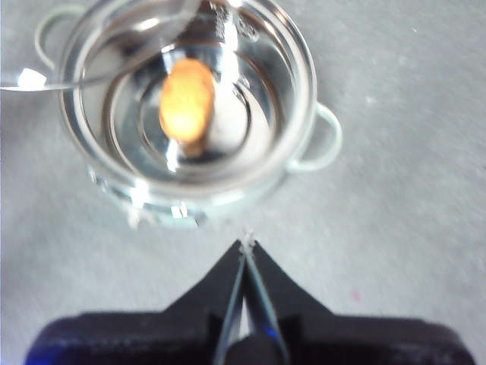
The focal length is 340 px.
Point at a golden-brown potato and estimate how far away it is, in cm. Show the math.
Location: (187, 99)
Edge pixels: (159, 101), (213, 101)
Apparent size = 213 − 159 = 54 px
True size ≈ 5.7 cm
Depth = focal length × true size / apparent size = 340 × 5.7 / 54 = 35.9 cm
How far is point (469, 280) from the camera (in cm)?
44.0
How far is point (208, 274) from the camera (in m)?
0.099
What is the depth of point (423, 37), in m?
0.508
